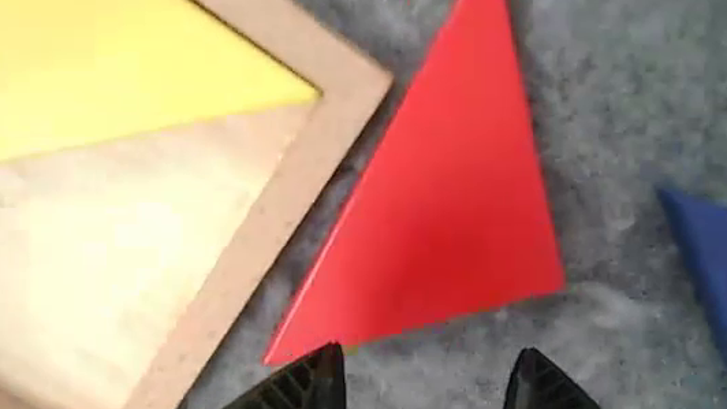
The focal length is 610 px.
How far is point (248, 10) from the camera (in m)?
0.120
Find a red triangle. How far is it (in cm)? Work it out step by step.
Pixel: (442, 201)
Edge pixels: (373, 153), (559, 253)
Span in the image = sqrt((559 - 373)**2 + (253 - 153)**2) = 211 px
Physical span ~ 4.6 cm
Distance from the camera = focal length * physical span / span in the image = 610 * 4.6 / 211 = 13.3 cm
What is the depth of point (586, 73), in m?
0.128
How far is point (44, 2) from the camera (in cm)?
11.9
